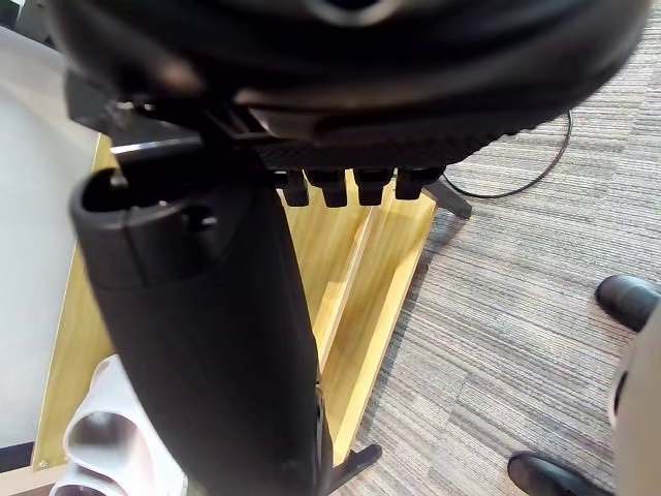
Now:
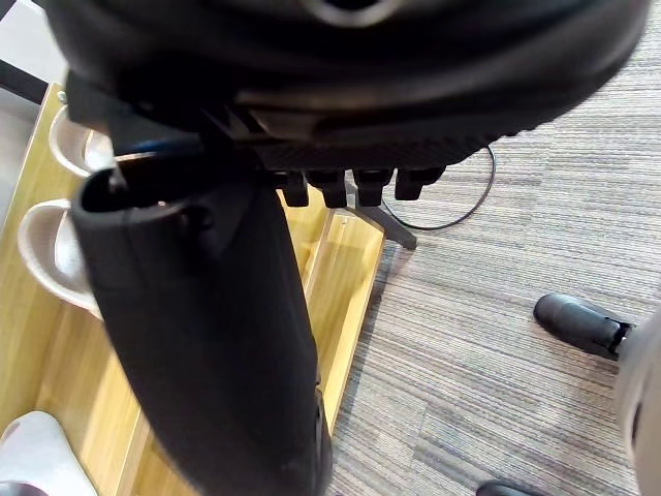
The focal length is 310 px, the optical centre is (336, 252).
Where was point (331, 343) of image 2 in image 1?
[374, 309]
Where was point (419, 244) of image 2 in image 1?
[474, 213]
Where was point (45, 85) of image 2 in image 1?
hidden
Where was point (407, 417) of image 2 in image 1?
[445, 384]
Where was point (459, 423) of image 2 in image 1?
[498, 395]
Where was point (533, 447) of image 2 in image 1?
[574, 427]
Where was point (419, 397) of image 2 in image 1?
[460, 366]
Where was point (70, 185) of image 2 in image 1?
hidden
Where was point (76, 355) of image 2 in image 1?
hidden
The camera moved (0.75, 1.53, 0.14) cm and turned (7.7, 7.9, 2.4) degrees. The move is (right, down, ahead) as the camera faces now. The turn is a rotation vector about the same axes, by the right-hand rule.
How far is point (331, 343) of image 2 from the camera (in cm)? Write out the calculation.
Match in image 1: (374, 309)
Lens distortion: small
With the camera's turn undone = (374, 309) rotated by (-7.7, -7.9, -2.4) degrees = (335, 352)
Shift in y = 352 - 343 = 9 px, too small to triangulate
Estimated depth: about 56.1 cm
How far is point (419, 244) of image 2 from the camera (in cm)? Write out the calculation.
Match in image 1: (474, 213)
Lens distortion: small
With the camera's turn undone = (474, 213) rotated by (-7.7, -7.9, -2.4) degrees = (424, 251)
Shift in y = 251 - 244 = 7 px, too small to triangulate
Estimated depth: about 62.5 cm
